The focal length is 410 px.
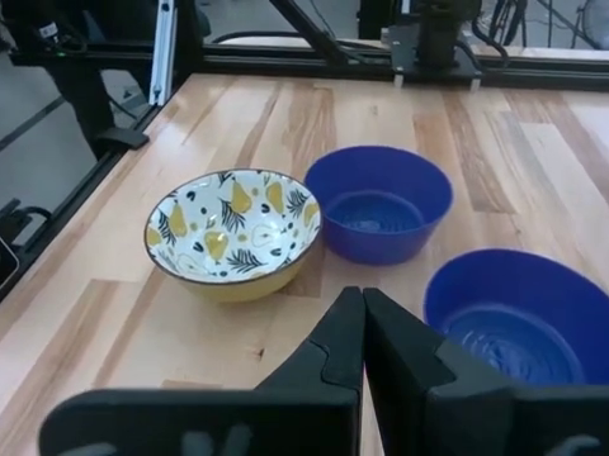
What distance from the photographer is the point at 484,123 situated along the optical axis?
1.647 ft

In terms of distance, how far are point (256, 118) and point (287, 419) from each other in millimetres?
508

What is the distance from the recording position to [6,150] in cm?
216.9

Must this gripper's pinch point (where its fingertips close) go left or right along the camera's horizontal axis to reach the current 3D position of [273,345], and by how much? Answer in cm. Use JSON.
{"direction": "left", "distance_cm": 3.6}

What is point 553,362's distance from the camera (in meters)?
0.256

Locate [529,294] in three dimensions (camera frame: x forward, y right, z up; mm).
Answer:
(275, 154, -46)

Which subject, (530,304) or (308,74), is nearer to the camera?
(530,304)

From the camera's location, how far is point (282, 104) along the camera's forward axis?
21.57 inches

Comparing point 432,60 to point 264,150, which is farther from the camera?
point 432,60

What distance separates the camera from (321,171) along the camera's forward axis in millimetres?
359

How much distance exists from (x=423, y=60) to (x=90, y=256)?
0.496 metres

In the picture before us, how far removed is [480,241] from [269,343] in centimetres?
19.7

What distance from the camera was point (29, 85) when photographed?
8.925 feet

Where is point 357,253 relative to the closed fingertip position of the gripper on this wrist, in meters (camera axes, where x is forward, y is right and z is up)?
(0.209, 0.026, -0.001)

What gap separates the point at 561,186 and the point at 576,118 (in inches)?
6.77

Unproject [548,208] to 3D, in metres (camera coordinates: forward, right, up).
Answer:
(0.377, 0.230, 0.019)

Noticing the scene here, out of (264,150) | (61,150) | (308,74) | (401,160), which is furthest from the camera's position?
(61,150)

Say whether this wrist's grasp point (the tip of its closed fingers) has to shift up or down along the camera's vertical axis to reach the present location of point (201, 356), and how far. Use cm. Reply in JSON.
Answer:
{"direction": "down", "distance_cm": 6.5}

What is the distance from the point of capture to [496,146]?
0.463 m

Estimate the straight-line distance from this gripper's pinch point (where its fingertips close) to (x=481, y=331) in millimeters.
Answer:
205

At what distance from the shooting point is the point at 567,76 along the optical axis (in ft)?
1.866

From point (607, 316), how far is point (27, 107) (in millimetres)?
2988

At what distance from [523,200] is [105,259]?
1.235ft

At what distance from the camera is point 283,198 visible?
324 mm

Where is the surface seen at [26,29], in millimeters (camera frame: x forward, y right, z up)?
(617, -407, 291)

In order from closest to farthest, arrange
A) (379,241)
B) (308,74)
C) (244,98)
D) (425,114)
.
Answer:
(379,241) → (425,114) → (244,98) → (308,74)

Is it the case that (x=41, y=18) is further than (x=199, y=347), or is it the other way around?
(x=41, y=18)
